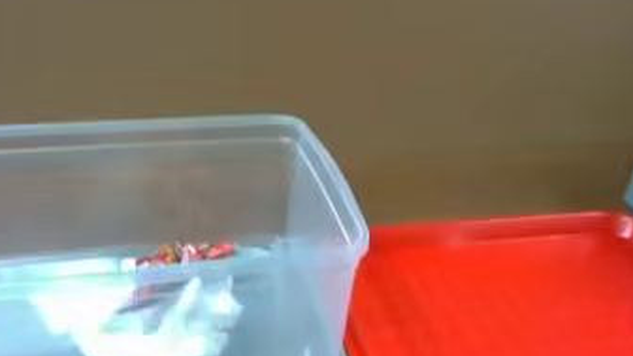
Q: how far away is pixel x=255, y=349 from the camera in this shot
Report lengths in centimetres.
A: Around 30 cm.
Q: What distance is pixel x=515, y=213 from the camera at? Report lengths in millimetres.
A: Around 546 mm.
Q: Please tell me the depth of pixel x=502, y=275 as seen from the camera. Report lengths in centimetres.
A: Around 45 cm.
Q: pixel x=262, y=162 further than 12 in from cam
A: Yes.
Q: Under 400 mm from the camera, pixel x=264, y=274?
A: Yes.
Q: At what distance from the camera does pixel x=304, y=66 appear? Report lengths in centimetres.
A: Around 61 cm.
